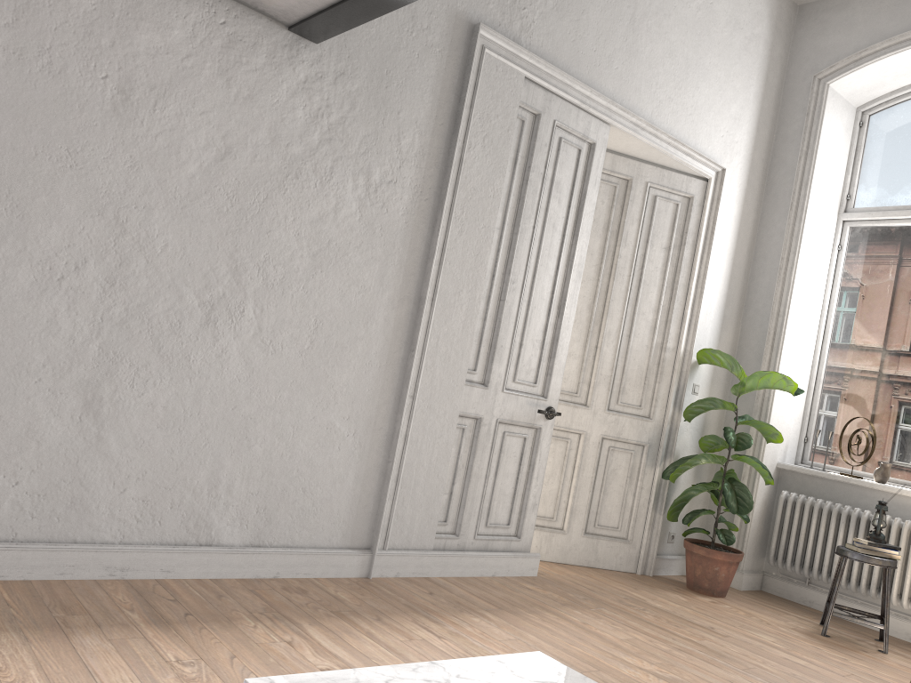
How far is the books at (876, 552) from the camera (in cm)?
480.6
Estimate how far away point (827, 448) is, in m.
5.588
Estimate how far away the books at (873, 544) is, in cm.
480.0
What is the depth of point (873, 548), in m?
4.785
